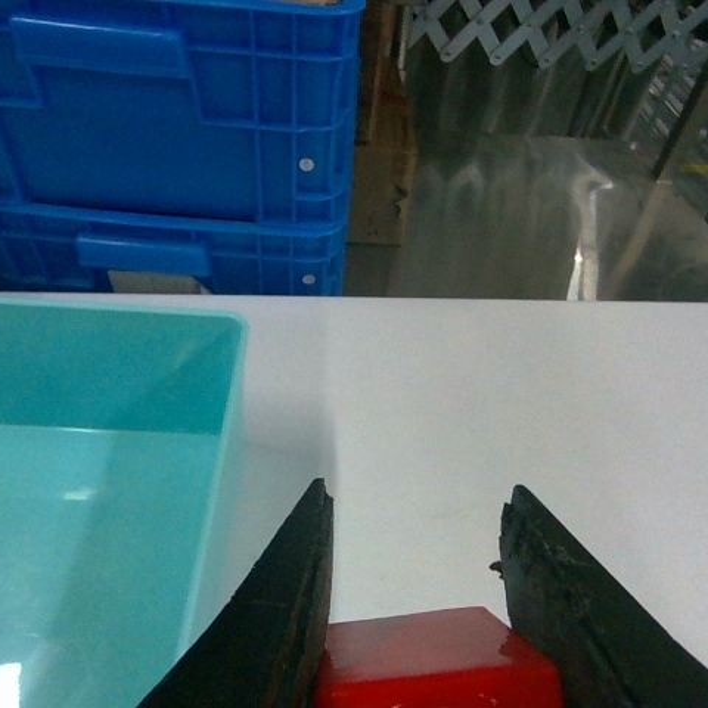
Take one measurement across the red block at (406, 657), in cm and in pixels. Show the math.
True size ~ 3.1 cm
Opposite edges: (323, 657), (545, 657)
Size in pixels = 545 - 323 = 222 px
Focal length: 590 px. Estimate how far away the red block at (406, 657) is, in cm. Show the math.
Depth = focal length * true size / size in pixels = 590 * 3.1 / 222 = 8.2 cm
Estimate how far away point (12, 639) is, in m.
0.286
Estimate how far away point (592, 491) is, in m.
0.385
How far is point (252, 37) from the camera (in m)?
0.369
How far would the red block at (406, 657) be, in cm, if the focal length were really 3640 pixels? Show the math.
Depth = focal length * true size / size in pixels = 3640 * 3.1 / 222 = 50.8 cm
